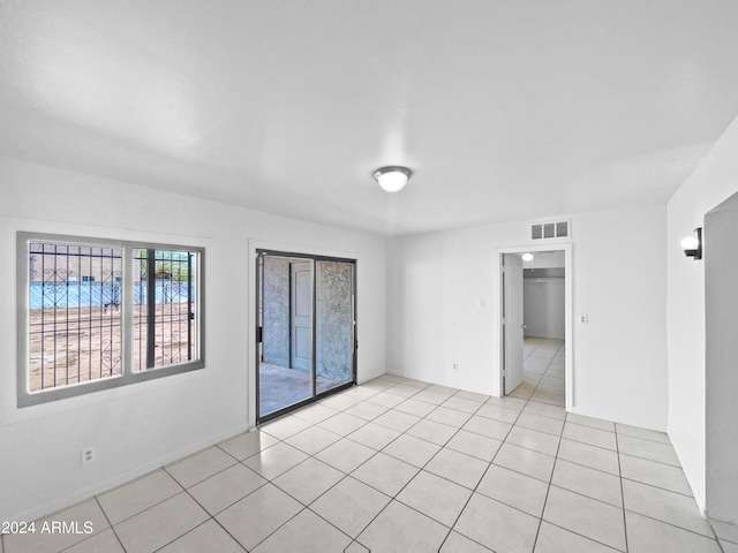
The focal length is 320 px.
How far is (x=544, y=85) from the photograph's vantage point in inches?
55.1

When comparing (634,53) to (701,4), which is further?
(634,53)

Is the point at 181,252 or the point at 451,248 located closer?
the point at 181,252

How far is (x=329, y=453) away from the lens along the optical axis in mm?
3037

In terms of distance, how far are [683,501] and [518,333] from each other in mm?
2814

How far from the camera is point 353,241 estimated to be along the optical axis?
4.98 metres

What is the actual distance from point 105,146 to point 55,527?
8.28 ft

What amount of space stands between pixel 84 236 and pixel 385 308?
13.6 feet

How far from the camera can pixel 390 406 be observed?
4.18 metres

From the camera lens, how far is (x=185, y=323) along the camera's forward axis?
309 centimetres

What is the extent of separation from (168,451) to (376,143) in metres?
3.14

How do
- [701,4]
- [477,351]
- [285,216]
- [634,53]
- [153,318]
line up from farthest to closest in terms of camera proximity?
[477,351]
[285,216]
[153,318]
[634,53]
[701,4]

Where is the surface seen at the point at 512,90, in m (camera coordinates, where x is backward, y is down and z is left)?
(-1.43, -0.83, -0.64)

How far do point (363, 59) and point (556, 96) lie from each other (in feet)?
3.01

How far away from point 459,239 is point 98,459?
181 inches

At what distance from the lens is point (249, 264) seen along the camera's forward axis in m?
3.56

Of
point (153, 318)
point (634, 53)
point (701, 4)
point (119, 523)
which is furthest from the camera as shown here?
point (153, 318)

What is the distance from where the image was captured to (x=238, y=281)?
3453 millimetres

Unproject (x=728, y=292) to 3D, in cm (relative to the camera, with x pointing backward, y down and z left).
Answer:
(-207, 10, -233)

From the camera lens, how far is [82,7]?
38.9 inches

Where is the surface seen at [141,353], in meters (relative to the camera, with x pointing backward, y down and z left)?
(-2.78, 0.67, 1.98)

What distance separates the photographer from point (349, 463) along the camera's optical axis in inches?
113

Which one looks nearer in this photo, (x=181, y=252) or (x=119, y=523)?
(x=119, y=523)
